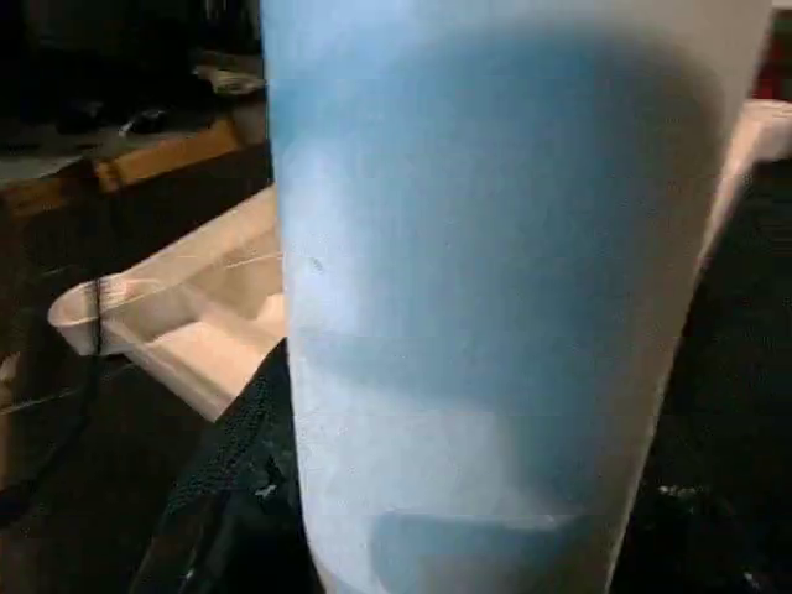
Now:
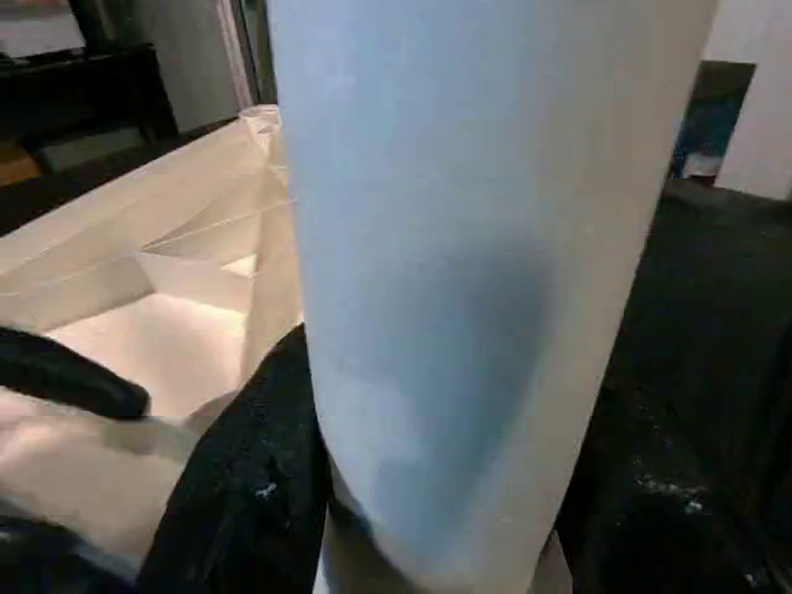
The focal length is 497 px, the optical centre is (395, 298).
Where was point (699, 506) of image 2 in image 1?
on the gripper
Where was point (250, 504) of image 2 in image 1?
on the gripper
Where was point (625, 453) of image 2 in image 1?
on the gripper
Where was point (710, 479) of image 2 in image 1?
on the gripper
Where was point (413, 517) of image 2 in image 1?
out of view
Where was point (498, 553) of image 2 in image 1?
out of view
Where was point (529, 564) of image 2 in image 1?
out of view
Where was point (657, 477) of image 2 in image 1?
on the gripper
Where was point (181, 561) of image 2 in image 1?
on the gripper
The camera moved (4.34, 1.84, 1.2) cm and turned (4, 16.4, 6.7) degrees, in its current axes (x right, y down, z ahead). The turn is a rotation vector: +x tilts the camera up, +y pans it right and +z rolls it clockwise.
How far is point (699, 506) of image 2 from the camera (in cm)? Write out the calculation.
In image 1: it moves with the camera, so can't triangulate
Depth: about 5.8 cm
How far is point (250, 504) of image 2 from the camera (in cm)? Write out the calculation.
In image 1: it moves with the camera, so can't triangulate
Depth: about 5.8 cm
